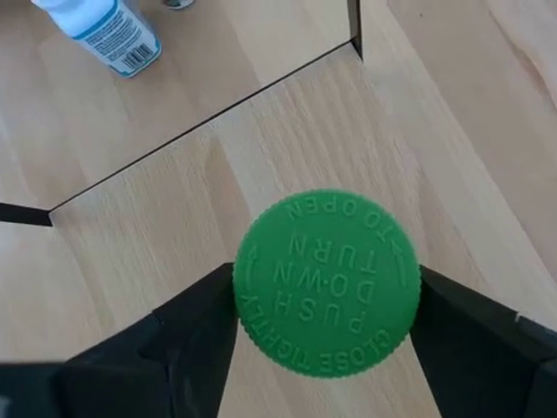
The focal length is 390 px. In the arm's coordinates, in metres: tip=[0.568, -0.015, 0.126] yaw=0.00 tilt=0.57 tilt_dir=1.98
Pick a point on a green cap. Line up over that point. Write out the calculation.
Green cap: pixel (327, 276)
Going straight down, the gripper lands at: (327, 282)
Error right in the picture ≈ 0.003 m
Error up in the picture ≈ 0.002 m
Picture right, in the arm's axes = (cos(yaw), sin(yaw)) = (cos(0.00), sin(0.00)) = (1.000, 0.000)
Picture up, in the arm's axes = (-sin(yaw), cos(yaw)) = (0.000, 1.000)
Move = error right * picture right + error up * picture up = 0.003 * (1.000, 0.000) + 0.002 * (0.000, 1.000) = (0.003, 0.002) m
Target = tip + move = (0.568, -0.015) + (0.003, 0.002) = (0.571, -0.013) m
Distance to move = sqrt(0.003^2 + 0.002^2) = 0.004 m
Already lined up (within 0.02 m)? 0.004 < 0.02, so yes
